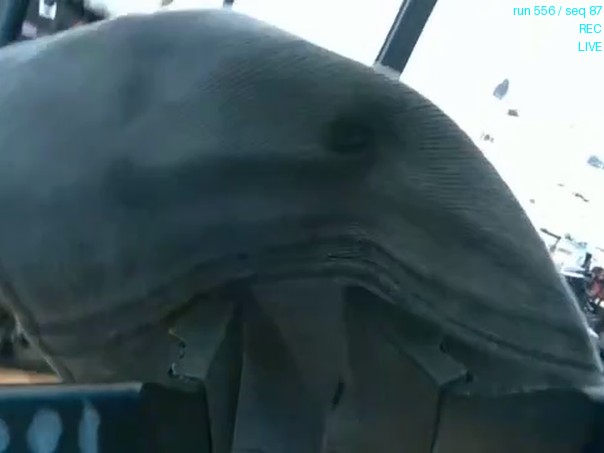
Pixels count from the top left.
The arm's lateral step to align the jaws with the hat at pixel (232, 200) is 0.017 m left.
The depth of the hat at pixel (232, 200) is 0.096 m.
